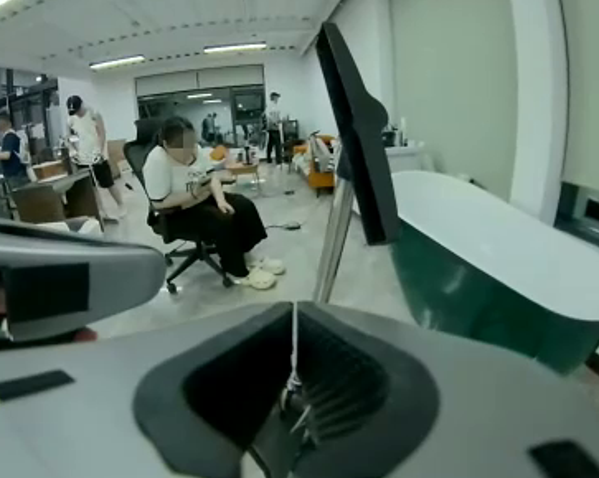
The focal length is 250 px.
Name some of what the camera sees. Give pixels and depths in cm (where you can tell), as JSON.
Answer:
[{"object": "bathtub", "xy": [512, 271]}, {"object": "flat black floor nozzle", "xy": [355, 137], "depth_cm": 23.0}]

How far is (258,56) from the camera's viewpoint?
3663 millimetres

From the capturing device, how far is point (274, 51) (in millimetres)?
3672

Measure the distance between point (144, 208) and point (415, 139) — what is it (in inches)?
134.31

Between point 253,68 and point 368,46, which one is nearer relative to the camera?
point 368,46

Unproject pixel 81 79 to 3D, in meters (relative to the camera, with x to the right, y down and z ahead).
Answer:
(-4.312, -2.812, 3.232)

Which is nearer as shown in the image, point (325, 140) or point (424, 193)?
point (424, 193)

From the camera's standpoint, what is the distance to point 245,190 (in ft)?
11.734

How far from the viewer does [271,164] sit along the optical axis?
4.602m

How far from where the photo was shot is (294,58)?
3791 millimetres

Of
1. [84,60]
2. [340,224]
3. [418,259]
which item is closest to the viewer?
[340,224]

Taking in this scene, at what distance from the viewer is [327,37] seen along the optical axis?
0.725 ft

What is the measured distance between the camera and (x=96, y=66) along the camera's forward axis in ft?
10.084

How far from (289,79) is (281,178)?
6.309 feet

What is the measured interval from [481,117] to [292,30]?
3714 mm

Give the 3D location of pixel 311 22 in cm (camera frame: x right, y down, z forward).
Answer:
(21.8, -374.7, 329.9)

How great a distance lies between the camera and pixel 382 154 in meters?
0.224

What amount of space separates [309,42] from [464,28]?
3408 mm
